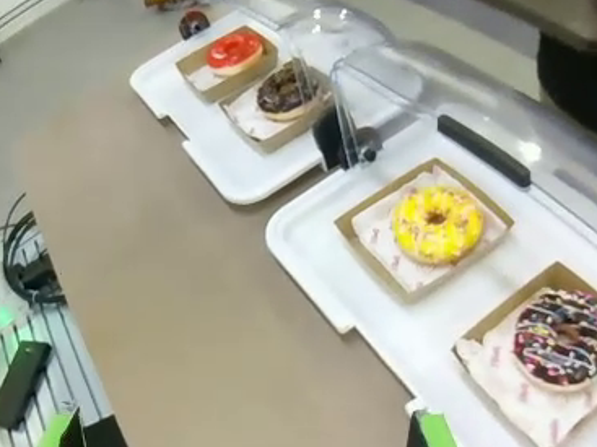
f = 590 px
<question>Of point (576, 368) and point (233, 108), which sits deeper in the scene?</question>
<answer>point (233, 108)</answer>
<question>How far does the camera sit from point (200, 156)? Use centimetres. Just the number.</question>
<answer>79.1</answer>
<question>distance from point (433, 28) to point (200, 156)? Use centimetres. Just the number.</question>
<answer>197.8</answer>
